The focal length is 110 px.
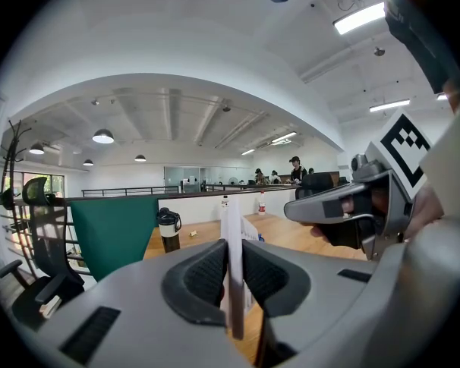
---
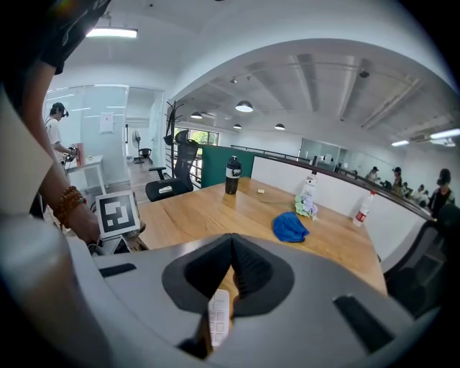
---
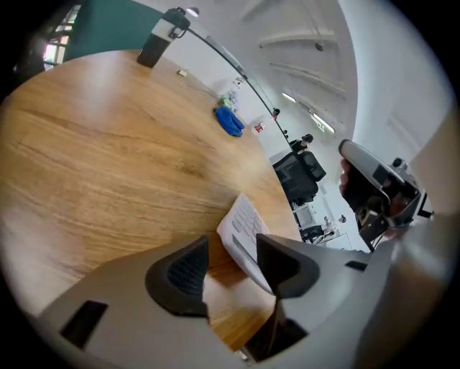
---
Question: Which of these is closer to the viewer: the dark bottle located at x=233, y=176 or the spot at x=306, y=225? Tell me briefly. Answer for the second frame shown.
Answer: The spot at x=306, y=225.

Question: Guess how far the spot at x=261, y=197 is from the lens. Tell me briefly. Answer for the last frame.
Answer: Around 1.1 ft.

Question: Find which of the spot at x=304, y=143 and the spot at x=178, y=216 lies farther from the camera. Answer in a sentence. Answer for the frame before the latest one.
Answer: The spot at x=304, y=143 is more distant.

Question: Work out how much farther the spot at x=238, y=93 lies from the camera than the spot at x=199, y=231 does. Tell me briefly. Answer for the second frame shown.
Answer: 11.1 ft.

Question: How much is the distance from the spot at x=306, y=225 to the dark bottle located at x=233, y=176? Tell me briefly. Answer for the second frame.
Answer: 1.4 ft

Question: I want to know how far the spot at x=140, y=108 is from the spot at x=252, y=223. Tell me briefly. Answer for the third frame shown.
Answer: 0.9 ft

